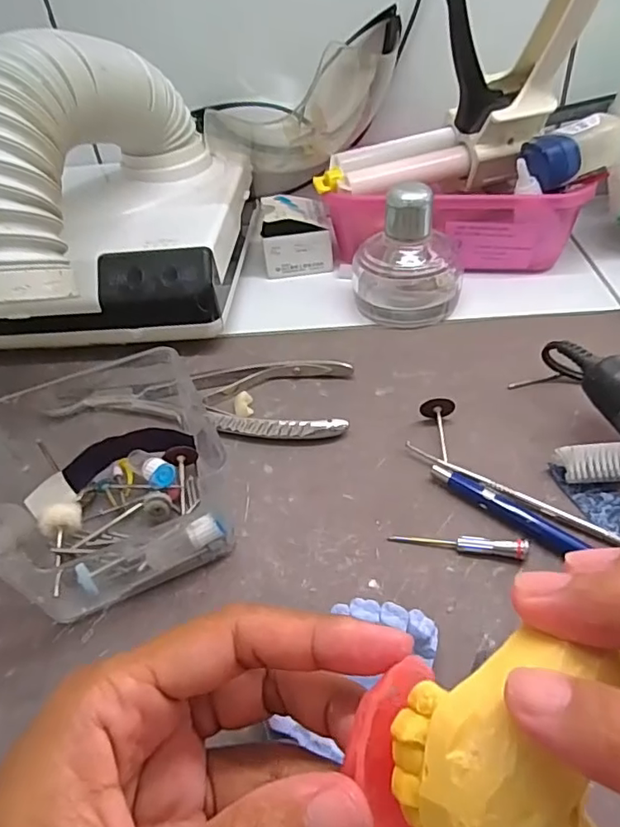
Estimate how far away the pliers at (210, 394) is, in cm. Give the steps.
Edges: (54, 412), (352, 366)
Physical size parallel to the image plane ≈ 18.4 cm
Apparent size = √((352 - 54)² + (412 - 366)²) = 302 px
Focal length ≈ 550 px
Depth = focal length × physical size / apparent size = 550 × 18.4 / 302 = 33.5 cm
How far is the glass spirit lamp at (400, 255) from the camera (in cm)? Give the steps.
Edges: (406, 182), (406, 328)
Physical size parallel to the image plane ≈ 9.8 cm
Apparent size = 328 - 182 = 146 px
Depth = focal length × physical size / apparent size = 550 × 9.8 / 146 = 36.9 cm
